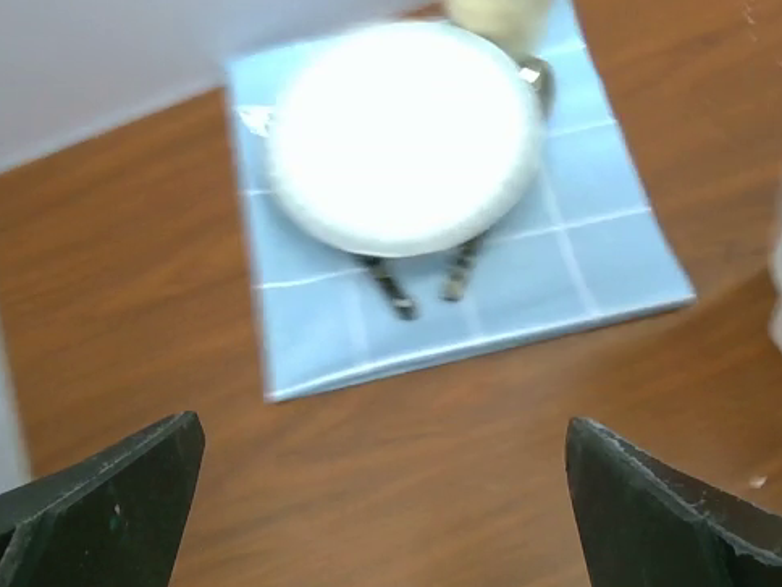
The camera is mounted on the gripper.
Q1. Someone wants to drag the white plate at pixel <407, 133> to the blue checked cloth at pixel <579, 259>. Do they drag it right or left in the picture?
A1. Right

Q2. Suppose the fingers open to 9 centimeters. Is the white plate at pixel <407, 133> too wide to slip between them? (Y/N)
A2. Y

Q3. In the image, should the white plate at pixel <407, 133> move up or down to reach the blue checked cloth at pixel <579, 259>?
A3. Down

